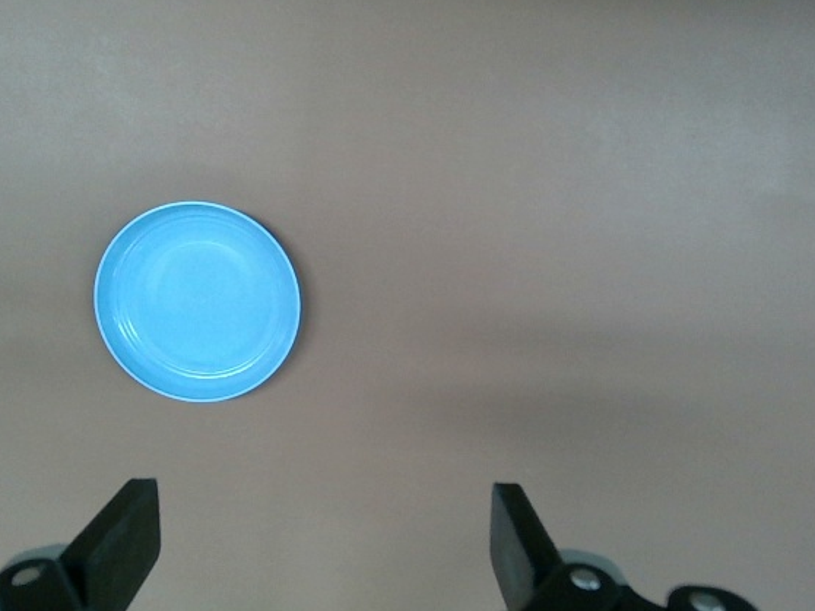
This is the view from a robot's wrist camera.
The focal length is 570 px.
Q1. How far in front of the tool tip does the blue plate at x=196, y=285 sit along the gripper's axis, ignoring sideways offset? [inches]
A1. roughly 16.0 inches

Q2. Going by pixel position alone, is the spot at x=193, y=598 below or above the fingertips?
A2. below

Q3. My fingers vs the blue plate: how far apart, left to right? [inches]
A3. 6.1 inches left

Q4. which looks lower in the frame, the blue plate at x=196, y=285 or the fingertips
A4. the fingertips

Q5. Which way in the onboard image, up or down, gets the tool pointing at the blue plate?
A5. up

